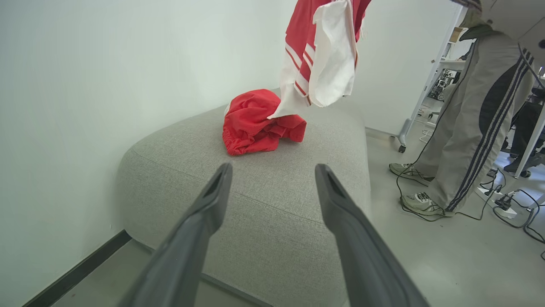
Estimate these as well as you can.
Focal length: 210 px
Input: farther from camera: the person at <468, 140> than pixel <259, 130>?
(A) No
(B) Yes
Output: B
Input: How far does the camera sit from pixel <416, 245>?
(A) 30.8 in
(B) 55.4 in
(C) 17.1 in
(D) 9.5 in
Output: A
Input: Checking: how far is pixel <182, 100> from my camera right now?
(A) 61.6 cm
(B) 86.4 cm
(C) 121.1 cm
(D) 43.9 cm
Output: A
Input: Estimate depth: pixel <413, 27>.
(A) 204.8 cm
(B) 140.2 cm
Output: B
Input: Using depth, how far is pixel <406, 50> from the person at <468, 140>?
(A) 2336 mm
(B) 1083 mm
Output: B
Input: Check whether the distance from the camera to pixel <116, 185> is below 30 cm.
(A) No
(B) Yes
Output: A
